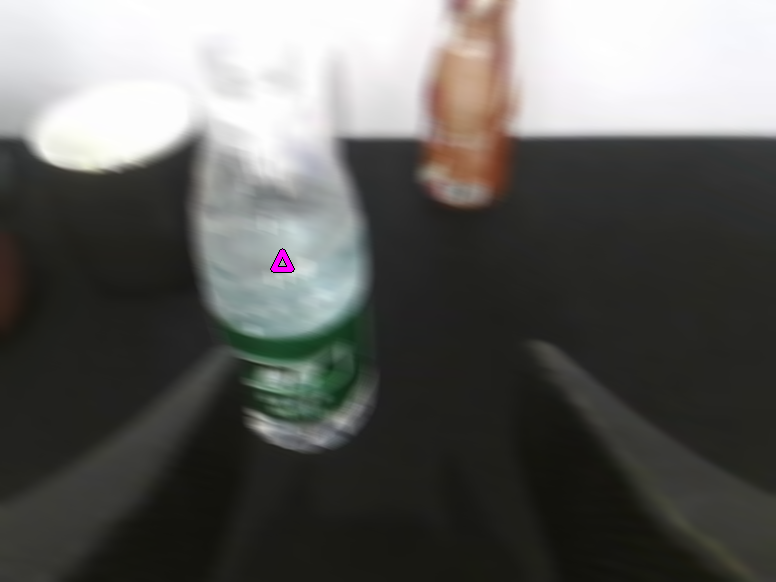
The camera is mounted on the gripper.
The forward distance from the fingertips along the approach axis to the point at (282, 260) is 52 millimetres.
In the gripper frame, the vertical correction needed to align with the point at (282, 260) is 7 millimetres up.
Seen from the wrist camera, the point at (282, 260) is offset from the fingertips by 28 millimetres to the left.
